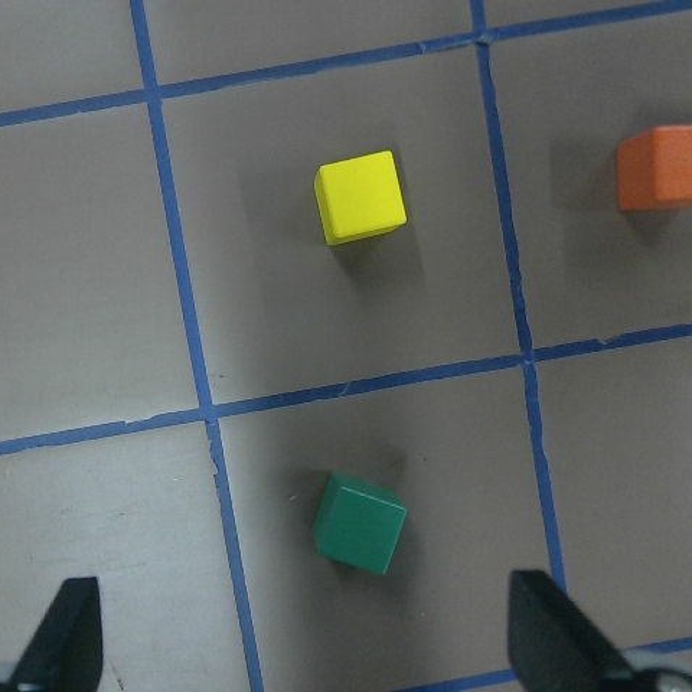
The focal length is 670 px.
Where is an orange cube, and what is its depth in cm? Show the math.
Pixel: (662, 162)
Opposite edges: (661, 127), (661, 208)
Size in the image = 208 - 127 = 81 px
Real size: about 5.4 cm
Distance = focal length * real size / size in the image = 670 * 5.4 / 81 = 44.7 cm
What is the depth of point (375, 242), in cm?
49.4
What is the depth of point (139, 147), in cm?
49.0
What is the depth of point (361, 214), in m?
0.446
